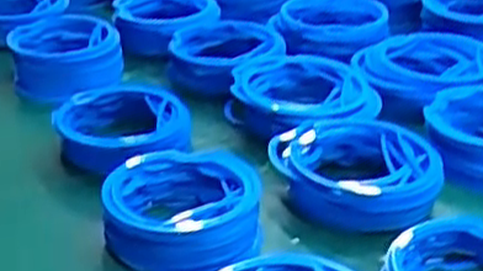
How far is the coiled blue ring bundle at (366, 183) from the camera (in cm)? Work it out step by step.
Opposite edges: (271, 164), (443, 164)
Physical size ≈ 11.4 cm
Size in the image = 443 - 271 = 172 px
Focal length ≈ 860 px
Depth = focal length * physical size / size in the image = 860 * 11.4 / 172 = 57.0 cm
